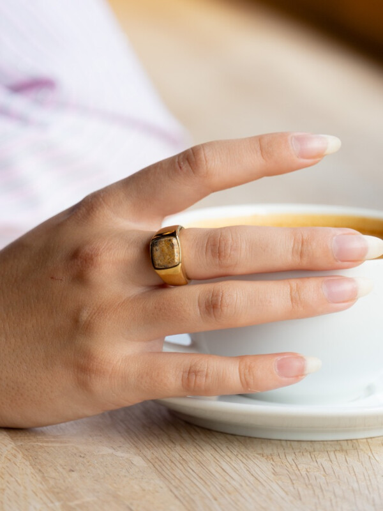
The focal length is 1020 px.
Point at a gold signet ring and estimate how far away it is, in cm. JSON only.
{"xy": [168, 255], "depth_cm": 36.5}
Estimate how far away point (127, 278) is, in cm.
37.8
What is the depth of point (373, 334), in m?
0.37
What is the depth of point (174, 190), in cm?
39.1
